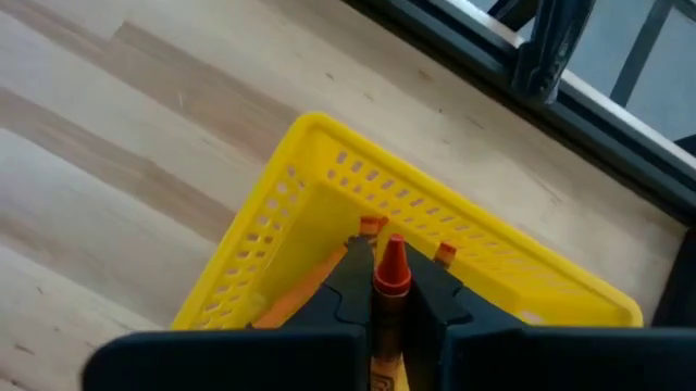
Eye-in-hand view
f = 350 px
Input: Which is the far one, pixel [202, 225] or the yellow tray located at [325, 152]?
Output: Pixel [202, 225].
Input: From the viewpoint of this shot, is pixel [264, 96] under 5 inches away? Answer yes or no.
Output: No.
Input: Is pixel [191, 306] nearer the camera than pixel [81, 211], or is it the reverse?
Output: Pixel [191, 306].
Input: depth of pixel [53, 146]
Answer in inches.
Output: 6.2 inches.
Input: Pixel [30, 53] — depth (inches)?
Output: 6.2 inches.
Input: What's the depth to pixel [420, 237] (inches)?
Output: 6.9 inches.
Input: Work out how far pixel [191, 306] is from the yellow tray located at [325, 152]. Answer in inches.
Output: 2.8 inches.
